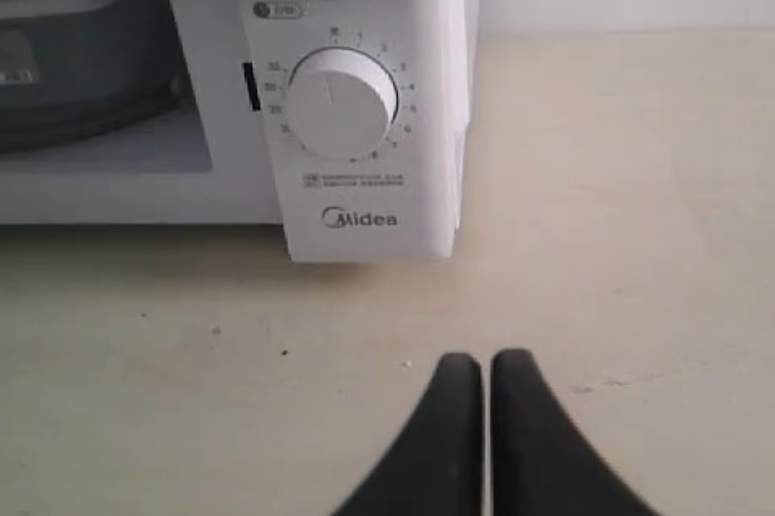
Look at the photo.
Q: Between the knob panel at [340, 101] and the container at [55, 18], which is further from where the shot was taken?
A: the container
